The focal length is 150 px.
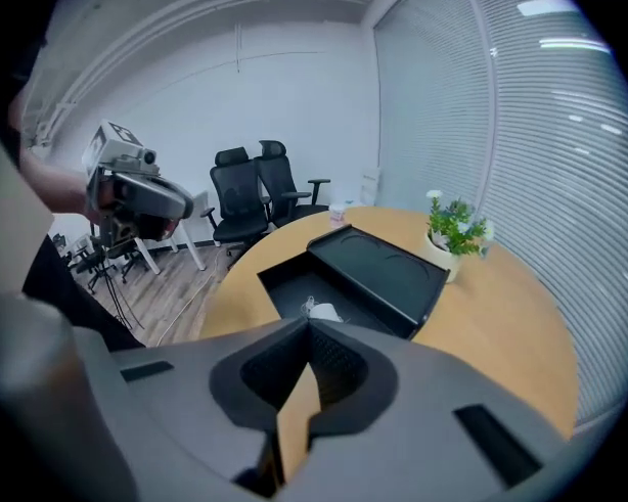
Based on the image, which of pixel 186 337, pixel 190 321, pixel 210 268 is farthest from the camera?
pixel 210 268

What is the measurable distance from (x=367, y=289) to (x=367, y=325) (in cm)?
6.5

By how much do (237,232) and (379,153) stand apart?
1.533m

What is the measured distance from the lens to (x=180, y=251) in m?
1.813

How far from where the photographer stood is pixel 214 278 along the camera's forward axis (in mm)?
1379

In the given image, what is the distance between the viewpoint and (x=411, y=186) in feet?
3.252

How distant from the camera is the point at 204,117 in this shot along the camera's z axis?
1091 millimetres

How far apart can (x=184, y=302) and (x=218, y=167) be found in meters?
1.351

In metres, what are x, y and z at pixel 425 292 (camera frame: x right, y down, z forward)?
(0.170, 0.065, 0.202)

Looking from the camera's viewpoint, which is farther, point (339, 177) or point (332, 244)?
point (339, 177)

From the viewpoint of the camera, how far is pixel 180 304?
1093mm

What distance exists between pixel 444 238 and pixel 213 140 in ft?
6.667

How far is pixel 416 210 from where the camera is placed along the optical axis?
0.992 m

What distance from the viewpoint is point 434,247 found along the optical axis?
11.29 inches

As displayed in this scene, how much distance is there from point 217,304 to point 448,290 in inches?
19.64

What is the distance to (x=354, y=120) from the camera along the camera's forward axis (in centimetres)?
122.6

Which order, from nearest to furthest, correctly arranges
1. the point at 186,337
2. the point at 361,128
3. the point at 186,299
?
the point at 186,337, the point at 186,299, the point at 361,128

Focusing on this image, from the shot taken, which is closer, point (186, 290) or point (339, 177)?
point (186, 290)

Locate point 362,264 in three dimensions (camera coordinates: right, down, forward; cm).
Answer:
(8.7, 2.4, 26.9)

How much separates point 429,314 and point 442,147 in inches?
40.06

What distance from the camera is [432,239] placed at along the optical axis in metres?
0.300

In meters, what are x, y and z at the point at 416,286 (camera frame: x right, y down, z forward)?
(0.161, 0.057, 0.214)

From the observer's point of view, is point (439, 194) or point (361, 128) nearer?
point (439, 194)
